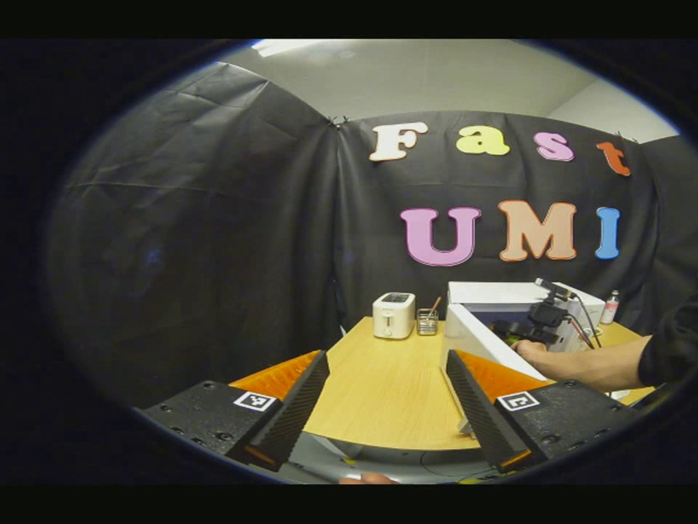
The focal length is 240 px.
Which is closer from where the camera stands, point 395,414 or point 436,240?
point 395,414

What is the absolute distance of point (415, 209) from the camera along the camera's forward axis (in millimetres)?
880

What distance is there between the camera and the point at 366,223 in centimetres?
98.0

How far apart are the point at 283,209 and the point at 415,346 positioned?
708 millimetres

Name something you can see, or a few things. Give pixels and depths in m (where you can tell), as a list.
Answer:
- white toaster (393, 315): 0.724 m
- dark sleeve (680, 334)
- small holder (426, 322): 0.801 m
- small bottle (611, 306)
- microwave (507, 295)
- table (390, 393): 0.472 m

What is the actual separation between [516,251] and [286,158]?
3.159 ft

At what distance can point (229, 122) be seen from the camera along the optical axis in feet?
1.796

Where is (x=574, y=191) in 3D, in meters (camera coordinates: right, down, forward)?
(0.860, -0.340, 0.544)

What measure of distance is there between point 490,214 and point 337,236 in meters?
0.660

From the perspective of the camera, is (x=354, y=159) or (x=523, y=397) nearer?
(x=523, y=397)

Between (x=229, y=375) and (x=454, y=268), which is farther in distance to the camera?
(x=454, y=268)

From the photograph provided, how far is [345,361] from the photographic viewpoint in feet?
2.126

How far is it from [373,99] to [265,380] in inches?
57.20

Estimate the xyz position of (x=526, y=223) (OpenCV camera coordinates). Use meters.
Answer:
(0.658, -0.174, 0.679)

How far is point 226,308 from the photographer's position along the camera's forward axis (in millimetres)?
621

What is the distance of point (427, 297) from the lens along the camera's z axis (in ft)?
2.944

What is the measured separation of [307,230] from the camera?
0.917 metres

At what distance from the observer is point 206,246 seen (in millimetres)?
569
